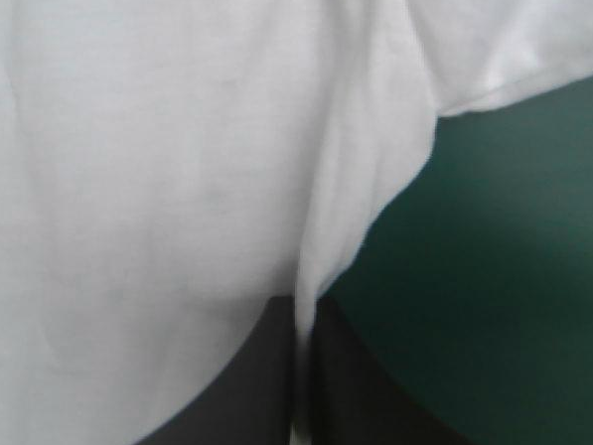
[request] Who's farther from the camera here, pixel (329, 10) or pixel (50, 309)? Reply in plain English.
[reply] For pixel (329, 10) versus pixel (50, 309), the deeper object is pixel (50, 309).
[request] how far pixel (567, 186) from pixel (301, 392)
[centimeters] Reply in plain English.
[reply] The distance of pixel (567, 186) from pixel (301, 392) is about 7.1 centimetres.
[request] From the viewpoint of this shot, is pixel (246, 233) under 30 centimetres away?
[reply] yep
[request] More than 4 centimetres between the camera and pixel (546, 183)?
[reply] yep
